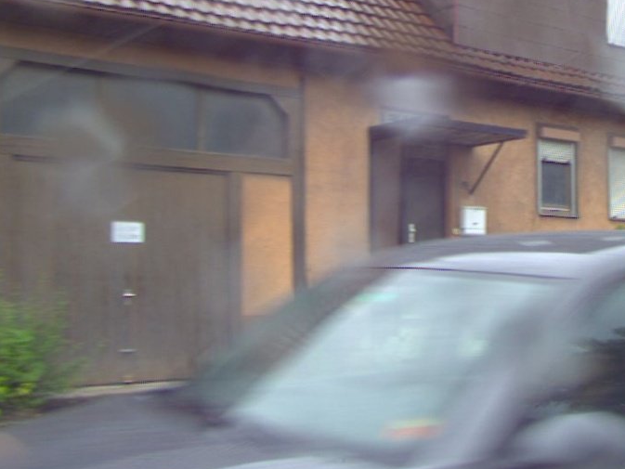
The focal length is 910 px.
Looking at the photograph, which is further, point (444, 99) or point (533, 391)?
point (444, 99)

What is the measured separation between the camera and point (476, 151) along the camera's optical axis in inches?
513

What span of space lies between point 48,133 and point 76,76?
0.75 meters

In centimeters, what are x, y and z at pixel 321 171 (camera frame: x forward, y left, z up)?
(1163, -15, 77)

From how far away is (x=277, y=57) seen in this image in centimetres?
1128

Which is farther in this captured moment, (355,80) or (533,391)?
(355,80)

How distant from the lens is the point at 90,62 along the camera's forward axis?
33.4ft

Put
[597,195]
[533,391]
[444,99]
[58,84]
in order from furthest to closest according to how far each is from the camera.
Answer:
[597,195], [444,99], [58,84], [533,391]

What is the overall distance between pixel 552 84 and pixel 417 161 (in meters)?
2.41

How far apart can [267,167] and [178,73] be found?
151 cm

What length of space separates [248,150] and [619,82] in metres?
6.15

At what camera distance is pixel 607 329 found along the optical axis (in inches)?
148

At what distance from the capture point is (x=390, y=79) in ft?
40.2

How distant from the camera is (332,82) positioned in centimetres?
1177

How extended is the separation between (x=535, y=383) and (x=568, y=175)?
34.6 feet

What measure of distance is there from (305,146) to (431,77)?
7.08 feet

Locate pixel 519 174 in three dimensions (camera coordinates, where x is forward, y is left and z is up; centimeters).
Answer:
(1348, -311, 86)

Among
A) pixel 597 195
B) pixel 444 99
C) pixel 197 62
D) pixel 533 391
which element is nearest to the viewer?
pixel 533 391

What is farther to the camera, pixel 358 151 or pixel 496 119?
pixel 496 119

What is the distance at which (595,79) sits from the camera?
46.0 ft

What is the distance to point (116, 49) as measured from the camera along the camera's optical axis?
408 inches

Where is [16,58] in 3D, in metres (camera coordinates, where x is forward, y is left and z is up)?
(9.88, 3.07, 1.77)

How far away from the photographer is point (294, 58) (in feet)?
37.1
